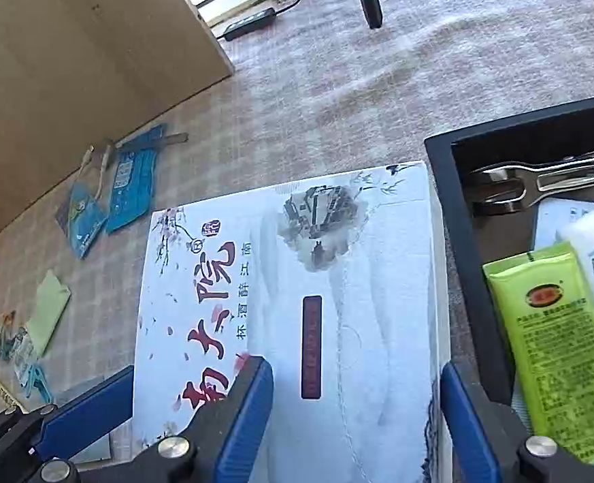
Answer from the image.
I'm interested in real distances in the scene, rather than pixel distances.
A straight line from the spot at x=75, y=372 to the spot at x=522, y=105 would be 44.7 centimeters long.
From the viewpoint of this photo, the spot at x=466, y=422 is 8.5 centimeters away.
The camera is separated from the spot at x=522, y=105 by 25.5 centimeters.
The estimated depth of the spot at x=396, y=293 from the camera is 11.7 centimeters.
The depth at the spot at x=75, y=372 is 35.2 centimeters.
